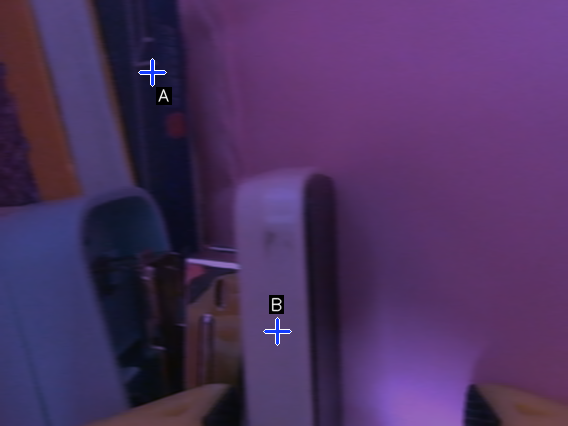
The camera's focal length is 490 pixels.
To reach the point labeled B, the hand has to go left.
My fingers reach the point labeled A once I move 4.9 cm left, 5.5 cm up and 5.5 cm forward.
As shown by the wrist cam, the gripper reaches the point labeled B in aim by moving up.
